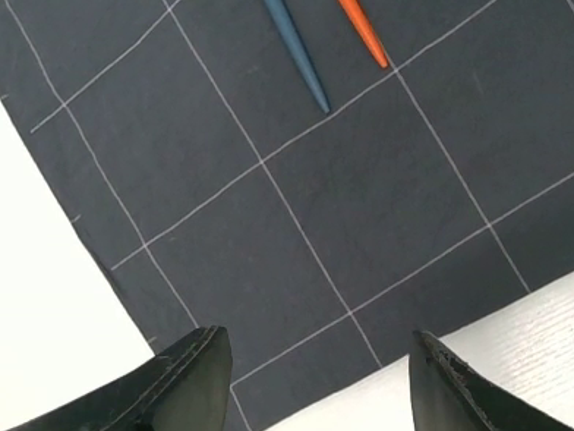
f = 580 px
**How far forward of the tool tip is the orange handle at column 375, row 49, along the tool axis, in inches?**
7.8 inches forward.

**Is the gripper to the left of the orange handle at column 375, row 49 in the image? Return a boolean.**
true

